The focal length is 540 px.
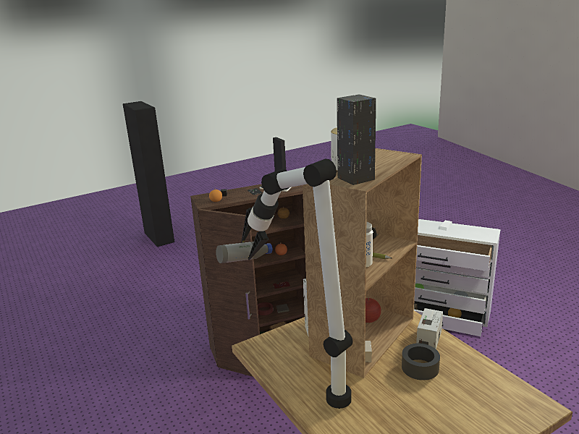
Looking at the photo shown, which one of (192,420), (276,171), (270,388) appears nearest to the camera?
(276,171)

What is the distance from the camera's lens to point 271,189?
1.334 metres

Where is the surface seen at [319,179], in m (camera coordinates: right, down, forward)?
(0.068, -0.086, 1.209)

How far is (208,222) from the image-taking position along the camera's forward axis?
2540mm

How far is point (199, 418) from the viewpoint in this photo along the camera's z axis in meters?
2.564

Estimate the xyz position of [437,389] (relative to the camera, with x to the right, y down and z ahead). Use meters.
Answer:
(0.411, 0.480, 1.487)

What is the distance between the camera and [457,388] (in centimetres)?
148.6

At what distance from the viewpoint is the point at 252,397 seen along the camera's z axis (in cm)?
267.9

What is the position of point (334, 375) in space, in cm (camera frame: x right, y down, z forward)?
(11.9, 41.7, 141.1)

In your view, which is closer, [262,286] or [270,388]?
[270,388]

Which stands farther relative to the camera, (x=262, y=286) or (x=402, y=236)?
(x=262, y=286)

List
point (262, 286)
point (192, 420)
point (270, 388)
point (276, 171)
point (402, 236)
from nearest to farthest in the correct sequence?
point (276, 171)
point (270, 388)
point (402, 236)
point (192, 420)
point (262, 286)

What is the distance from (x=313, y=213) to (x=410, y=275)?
0.489 m

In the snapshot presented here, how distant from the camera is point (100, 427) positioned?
2538 millimetres

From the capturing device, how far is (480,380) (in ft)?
4.965

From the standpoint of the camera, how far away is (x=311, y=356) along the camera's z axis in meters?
1.641

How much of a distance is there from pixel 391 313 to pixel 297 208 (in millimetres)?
1138

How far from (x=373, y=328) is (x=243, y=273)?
96.4 centimetres

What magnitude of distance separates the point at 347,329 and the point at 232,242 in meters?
1.120

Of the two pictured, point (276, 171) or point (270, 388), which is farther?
point (270, 388)

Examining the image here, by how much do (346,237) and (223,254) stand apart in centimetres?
34.6

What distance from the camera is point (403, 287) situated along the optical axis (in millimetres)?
1773

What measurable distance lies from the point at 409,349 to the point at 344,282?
1.039ft
